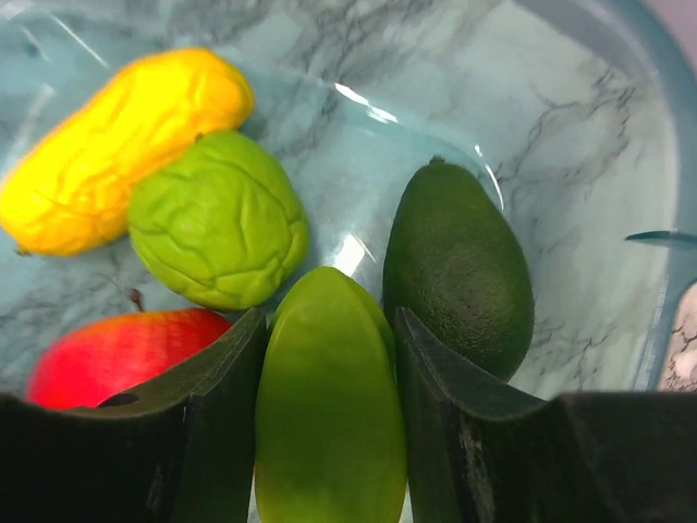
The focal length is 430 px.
The smooth light green fruit located at <327, 403> or the surface at <555, 186>, farther from camera?
(a) the smooth light green fruit located at <327, 403> (b) the surface at <555, 186>
-> (b)
which is deeper the dark green avocado located at <457, 262> or the tray located at <610, 163>
(a) the tray (b) the dark green avocado
-> (a)
Give the depth of the yellow fruit located at <120, 142> relative to the camera.
(a) 31.9 centimetres (b) 60.6 centimetres (c) 16.8 centimetres
-> (c)
Compared with the surface at <77, 32>, is the surface at <163, 355> farther from the camera?
(a) Yes (b) No
-> (b)
The surface at <541, 418> further away than the surface at <635, 99>?
(a) Yes (b) No
-> (b)
